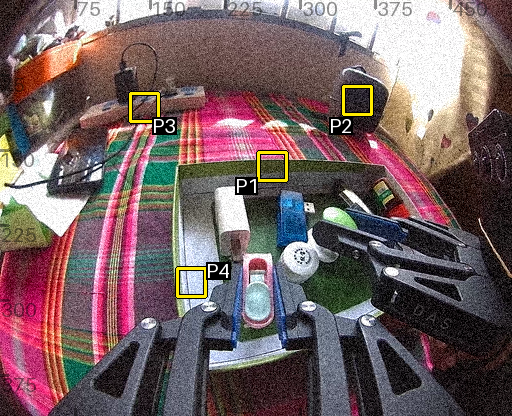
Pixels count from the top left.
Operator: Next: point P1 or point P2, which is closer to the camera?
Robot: point P1
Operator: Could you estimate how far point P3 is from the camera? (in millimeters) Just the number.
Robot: 269
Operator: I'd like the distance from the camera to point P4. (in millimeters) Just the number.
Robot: 126
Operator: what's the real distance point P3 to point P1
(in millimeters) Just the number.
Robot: 276
